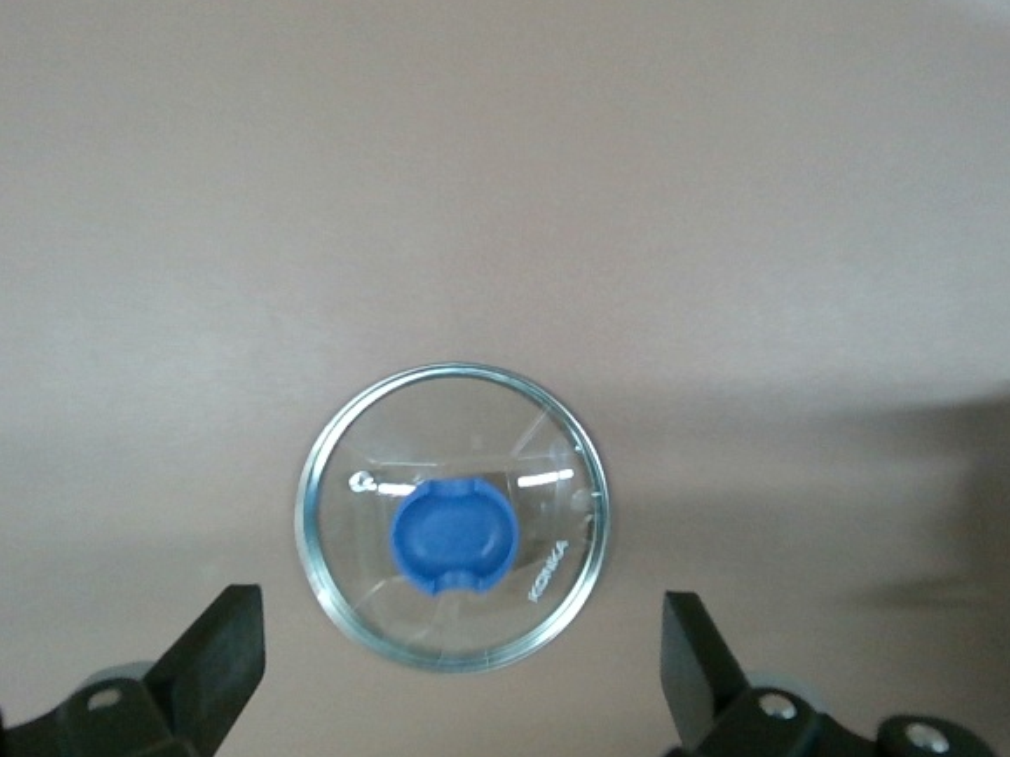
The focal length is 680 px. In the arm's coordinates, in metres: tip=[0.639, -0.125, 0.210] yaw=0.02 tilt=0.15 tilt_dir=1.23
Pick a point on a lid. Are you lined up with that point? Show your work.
Lid: at (452, 506)
Where the gripper would land: (468, 519)
Gap right in the image ≈ -0.008 m
Gap up in the image ≈ 0.006 m
Image right, in the arm's axes = (cos(yaw), sin(yaw)) = (cos(0.02), sin(0.02)) = (1.000, 0.020)
Image up, in the arm's axes = (-sin(yaw), cos(yaw)) = (-0.020, 1.000)
Move = gap right · image right + gap up · image up = -0.008 · (1.000, 0.020) + 0.006 · (-0.020, 1.000) = (-0.008, 0.006) m
New position = tip + move = (0.639, -0.125) + (-0.008, 0.006) = (0.631, -0.119) m
Length of the move = √((-0.008)² + 0.006²) = 0.010 m
Lined up (within 0.02 m)? 0.010 < 0.02, so yes
